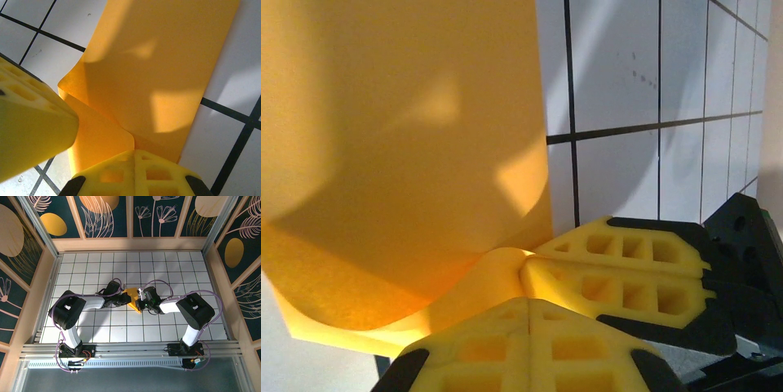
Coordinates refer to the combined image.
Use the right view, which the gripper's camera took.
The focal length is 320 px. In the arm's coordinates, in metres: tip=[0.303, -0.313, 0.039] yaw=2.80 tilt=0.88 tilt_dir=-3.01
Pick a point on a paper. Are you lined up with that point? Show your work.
Paper: pixel (408, 155)
Spot straight below the gripper: (468, 291)
Error right in the image ≈ -0.019 m
Error up in the image ≈ 0.046 m
Image right, in the arm's axes = (cos(yaw), sin(yaw)) = (cos(2.80), sin(2.80)) = (-0.942, 0.335)
Image up, in the arm's axes = (-sin(yaw), cos(yaw)) = (-0.335, -0.942)
Move = error right · image right + error up · image up = -0.019 · (-0.942, 0.335) + 0.046 · (-0.335, -0.942) = (0.002, -0.050) m
Goal = tip + move = (0.303, -0.313) + (0.002, -0.050) = (0.305, -0.363) m
Distance to move = √(0.002² + (-0.050)²) = 0.050 m
Lined up (within 0.02 m)? 0.050 ≥ 0.02, so no
